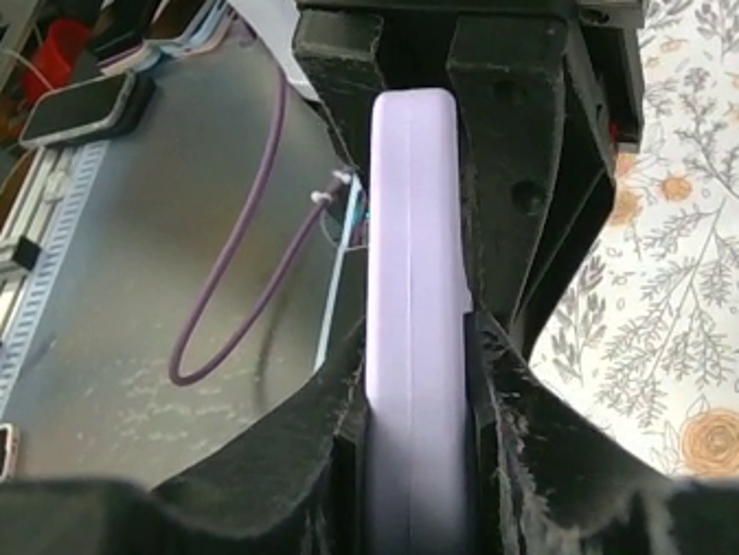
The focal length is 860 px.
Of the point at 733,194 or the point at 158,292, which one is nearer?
the point at 733,194

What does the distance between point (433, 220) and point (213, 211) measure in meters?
0.686

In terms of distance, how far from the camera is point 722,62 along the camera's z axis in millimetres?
579

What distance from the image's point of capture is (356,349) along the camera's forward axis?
0.400 feet

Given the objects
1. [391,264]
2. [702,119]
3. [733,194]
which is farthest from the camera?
[702,119]

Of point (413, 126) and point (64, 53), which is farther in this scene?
point (64, 53)

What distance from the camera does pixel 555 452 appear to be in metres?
0.084

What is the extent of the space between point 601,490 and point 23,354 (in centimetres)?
82.6

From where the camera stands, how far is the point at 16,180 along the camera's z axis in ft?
4.045

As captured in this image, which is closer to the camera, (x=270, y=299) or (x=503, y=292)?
(x=503, y=292)

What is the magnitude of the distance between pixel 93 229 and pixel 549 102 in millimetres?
767

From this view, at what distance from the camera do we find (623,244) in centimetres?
54.9

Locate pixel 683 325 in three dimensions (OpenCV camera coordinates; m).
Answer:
(0.186, 0.029, 0.501)

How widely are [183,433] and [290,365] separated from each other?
0.100 metres

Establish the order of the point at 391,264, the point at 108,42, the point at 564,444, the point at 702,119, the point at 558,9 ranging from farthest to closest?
the point at 108,42
the point at 702,119
the point at 558,9
the point at 391,264
the point at 564,444

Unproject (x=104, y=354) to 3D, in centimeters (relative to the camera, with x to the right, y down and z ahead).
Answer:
(-22.8, 6.5, 76.4)

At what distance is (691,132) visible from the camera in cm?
56.3

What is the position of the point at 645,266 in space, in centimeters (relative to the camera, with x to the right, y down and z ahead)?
(17.5, -0.7, 53.2)

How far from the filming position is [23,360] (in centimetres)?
81.9

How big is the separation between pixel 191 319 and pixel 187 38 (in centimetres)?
37.5

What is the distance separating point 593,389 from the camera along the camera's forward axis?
511 millimetres

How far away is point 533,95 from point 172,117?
2.565 ft

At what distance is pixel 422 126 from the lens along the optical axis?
128 millimetres
